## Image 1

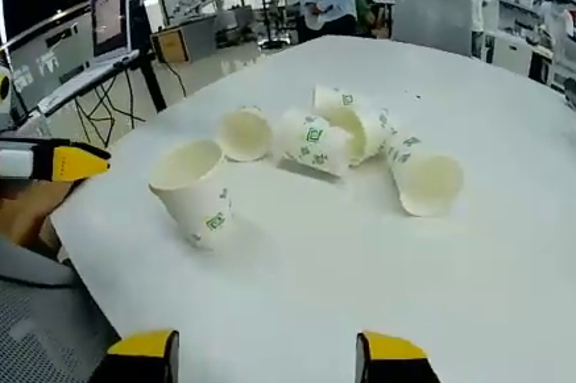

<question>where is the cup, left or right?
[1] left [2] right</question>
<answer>1</answer>
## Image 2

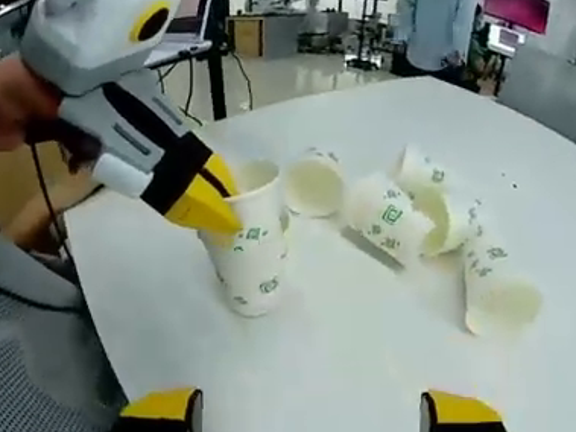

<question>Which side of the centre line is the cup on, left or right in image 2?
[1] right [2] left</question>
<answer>1</answer>
